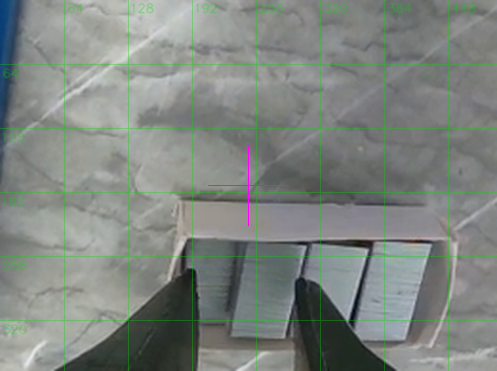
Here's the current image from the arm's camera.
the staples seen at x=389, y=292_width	1.2cm
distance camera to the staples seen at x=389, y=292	15.7cm
